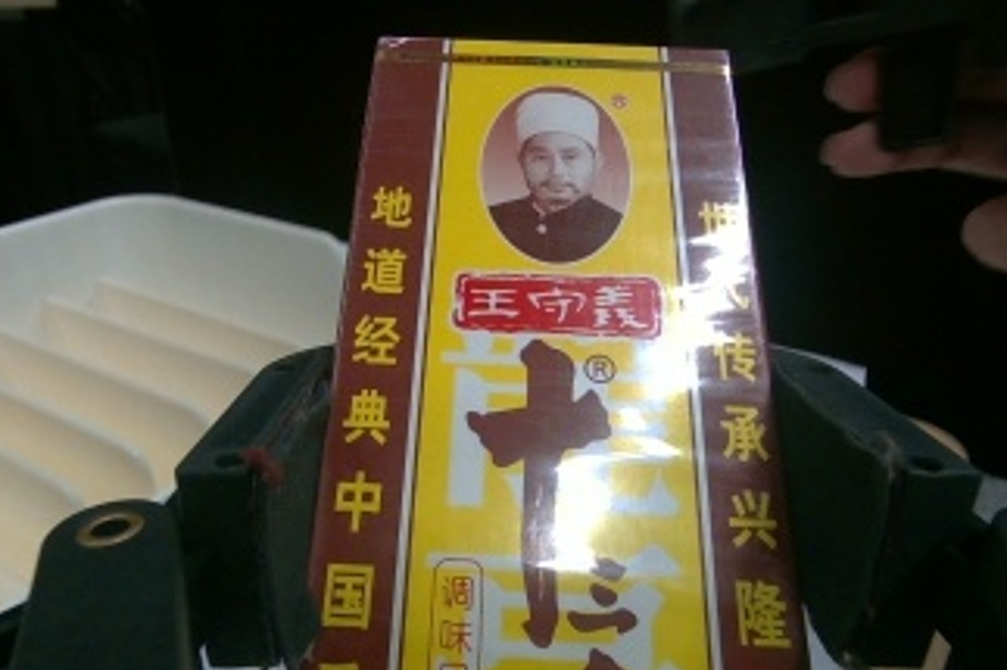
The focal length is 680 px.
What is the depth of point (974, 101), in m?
0.19
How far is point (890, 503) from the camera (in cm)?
6.3
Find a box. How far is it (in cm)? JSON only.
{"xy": [556, 581], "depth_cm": 7.1}
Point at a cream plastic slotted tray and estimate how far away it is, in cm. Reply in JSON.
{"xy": [42, 350], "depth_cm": 25.3}
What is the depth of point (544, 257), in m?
0.09
